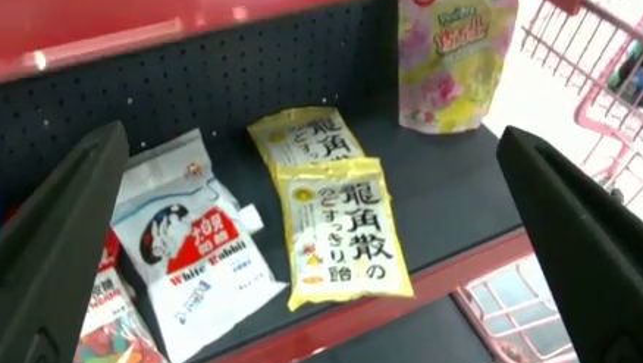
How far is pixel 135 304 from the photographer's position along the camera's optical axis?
50.1cm

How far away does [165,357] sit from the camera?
1.572 feet

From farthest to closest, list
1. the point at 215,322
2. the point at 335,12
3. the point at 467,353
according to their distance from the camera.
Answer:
the point at 467,353
the point at 335,12
the point at 215,322

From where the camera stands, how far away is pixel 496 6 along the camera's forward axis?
0.636m

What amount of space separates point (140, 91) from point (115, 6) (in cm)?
42.1

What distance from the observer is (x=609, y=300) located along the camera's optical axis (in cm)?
9.0

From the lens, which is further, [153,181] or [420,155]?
[420,155]

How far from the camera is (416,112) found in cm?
68.6

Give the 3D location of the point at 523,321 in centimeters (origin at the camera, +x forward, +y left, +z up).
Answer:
(102.1, -40.5, -28.2)

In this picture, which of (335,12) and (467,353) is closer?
(335,12)

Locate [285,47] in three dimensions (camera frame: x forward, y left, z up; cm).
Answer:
(62.0, 4.8, 17.4)

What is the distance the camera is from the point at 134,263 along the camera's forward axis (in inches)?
19.86

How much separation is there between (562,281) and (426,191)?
0.536 meters

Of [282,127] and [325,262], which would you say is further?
[282,127]

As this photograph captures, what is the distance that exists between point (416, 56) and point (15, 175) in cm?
53.0

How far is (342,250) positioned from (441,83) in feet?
0.908

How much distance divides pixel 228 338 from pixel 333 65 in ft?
1.287

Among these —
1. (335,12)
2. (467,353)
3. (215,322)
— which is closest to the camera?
(215,322)

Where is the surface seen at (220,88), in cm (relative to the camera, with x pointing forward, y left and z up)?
(61.7, 13.2, 12.0)

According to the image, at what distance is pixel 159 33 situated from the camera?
0.574ft

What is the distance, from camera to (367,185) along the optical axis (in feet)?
1.982

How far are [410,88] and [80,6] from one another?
1.821 ft

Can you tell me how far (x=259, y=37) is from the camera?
1.924 ft
